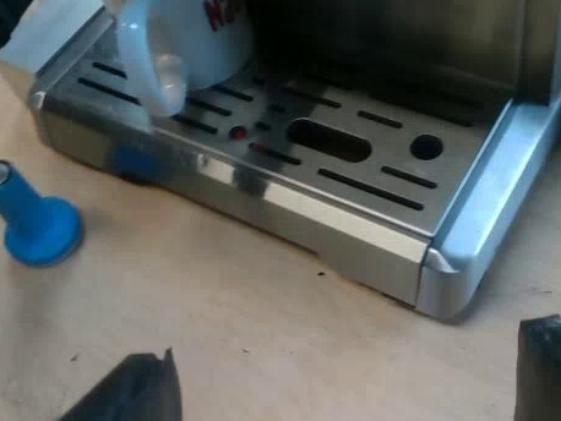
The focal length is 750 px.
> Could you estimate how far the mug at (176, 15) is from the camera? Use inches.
17.1
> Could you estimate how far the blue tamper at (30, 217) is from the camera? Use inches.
18.8
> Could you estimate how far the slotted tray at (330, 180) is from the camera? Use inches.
16.6
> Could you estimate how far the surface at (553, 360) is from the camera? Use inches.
4.0
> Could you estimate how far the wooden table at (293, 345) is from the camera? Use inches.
17.0
